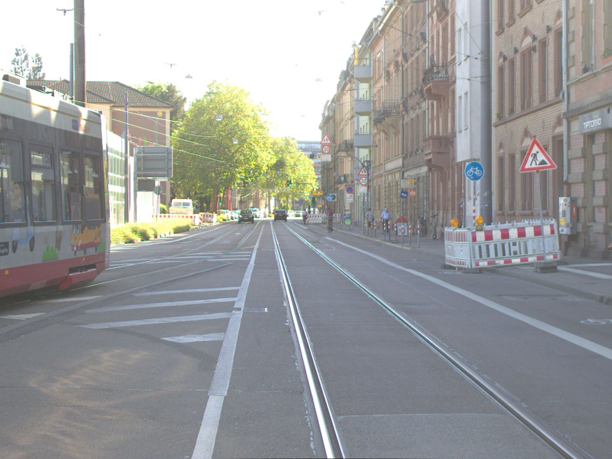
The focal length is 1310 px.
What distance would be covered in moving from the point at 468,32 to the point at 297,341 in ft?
135

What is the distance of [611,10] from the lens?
110 feet

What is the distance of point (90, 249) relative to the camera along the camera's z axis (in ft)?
73.4

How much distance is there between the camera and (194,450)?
27.1 feet

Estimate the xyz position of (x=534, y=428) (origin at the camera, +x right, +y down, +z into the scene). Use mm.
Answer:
(1620, 1400, 9277)

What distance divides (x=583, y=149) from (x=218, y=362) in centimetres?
2548

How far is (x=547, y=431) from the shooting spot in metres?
9.24

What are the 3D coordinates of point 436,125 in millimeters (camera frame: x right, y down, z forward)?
(7169, -5701, 72044)

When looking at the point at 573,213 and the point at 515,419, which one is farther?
the point at 573,213

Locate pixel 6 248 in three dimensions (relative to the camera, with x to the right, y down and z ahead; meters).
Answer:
(-3.99, 0.25, 17.50)

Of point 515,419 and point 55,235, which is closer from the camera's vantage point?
point 515,419

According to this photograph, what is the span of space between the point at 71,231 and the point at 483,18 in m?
32.8

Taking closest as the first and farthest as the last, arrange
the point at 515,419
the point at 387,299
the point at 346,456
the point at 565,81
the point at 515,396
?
1. the point at 346,456
2. the point at 515,419
3. the point at 515,396
4. the point at 387,299
5. the point at 565,81

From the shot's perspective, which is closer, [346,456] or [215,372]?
[346,456]

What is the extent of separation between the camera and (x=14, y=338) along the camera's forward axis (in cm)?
1464

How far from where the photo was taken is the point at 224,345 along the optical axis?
14.3 metres

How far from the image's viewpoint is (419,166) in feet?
260

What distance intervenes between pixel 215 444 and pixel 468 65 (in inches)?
1870

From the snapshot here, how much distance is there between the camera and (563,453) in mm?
8230

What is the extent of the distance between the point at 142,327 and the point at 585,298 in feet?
30.8

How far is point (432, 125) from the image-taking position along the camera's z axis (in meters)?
73.7

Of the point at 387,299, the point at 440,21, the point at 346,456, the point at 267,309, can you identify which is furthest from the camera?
the point at 440,21

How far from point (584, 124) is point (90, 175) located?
18.1 meters
